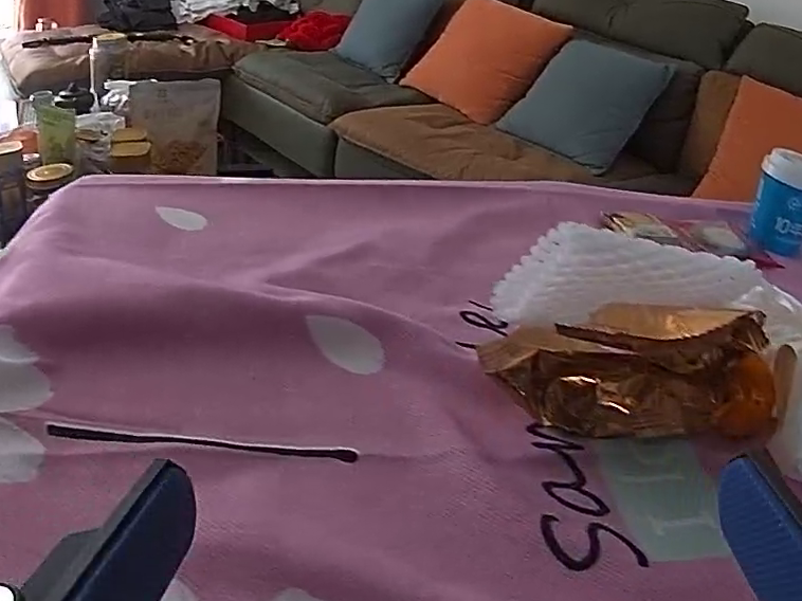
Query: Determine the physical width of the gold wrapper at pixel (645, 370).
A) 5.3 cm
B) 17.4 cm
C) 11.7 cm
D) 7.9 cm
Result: A
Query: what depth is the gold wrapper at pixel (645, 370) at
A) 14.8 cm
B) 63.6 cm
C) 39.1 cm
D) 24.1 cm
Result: D
